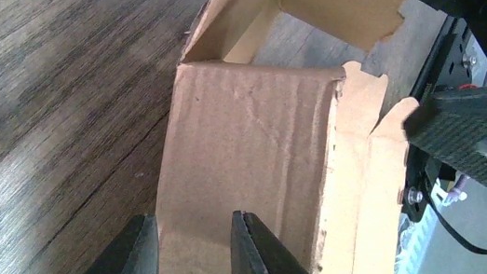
I need to move sideways to line up with the box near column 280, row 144, and the move is 2.3 cm right.
Seen from the hand camera, aiming at the box calls for a shift up.
The approach-axis offset between the TCP and the box is 1.2 cm.
